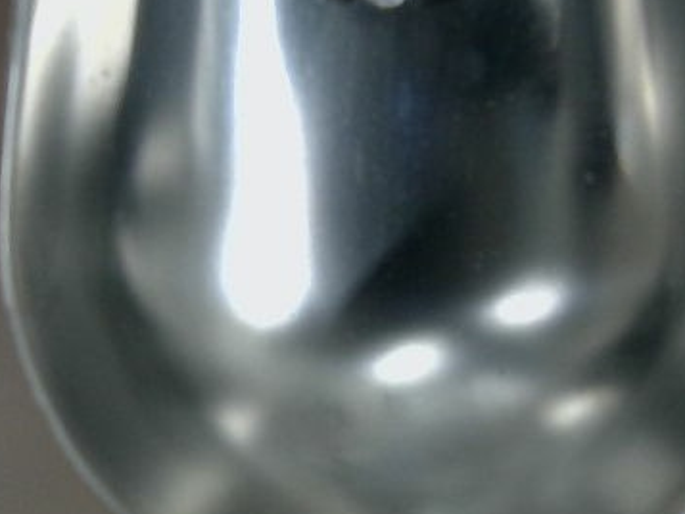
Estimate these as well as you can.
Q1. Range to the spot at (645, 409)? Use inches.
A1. 6.1 inches

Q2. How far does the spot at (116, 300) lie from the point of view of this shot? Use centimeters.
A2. 14.9 centimeters

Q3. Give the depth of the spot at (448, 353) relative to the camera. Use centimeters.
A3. 14.7 centimeters

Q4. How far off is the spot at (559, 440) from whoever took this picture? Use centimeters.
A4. 14.4 centimeters

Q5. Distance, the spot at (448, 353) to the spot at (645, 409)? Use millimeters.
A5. 38 millimeters

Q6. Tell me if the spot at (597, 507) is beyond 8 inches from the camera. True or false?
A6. False

